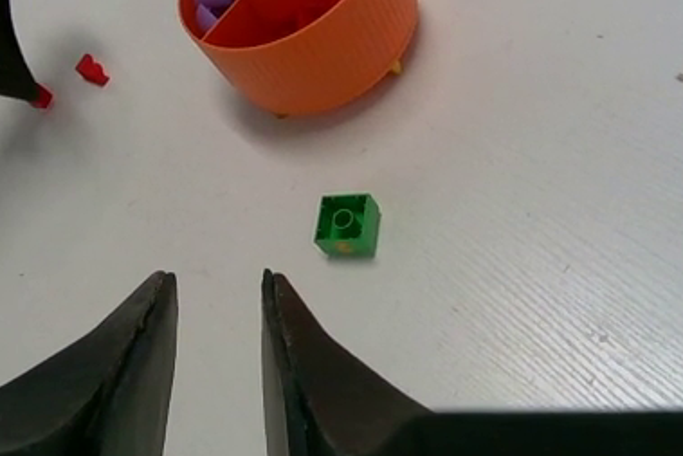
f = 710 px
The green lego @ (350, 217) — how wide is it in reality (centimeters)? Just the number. 3.8
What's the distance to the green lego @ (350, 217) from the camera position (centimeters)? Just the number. 43.4
